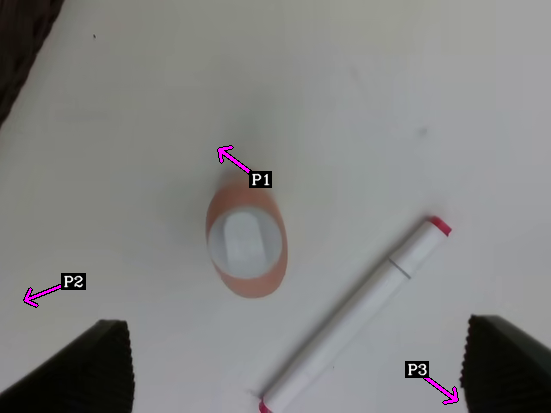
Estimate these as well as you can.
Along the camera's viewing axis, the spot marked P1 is 11.0 in out.
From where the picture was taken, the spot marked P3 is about 12.3 in away.
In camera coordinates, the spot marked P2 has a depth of 11.1 in.
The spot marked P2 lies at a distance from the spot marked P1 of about 5.2 in.
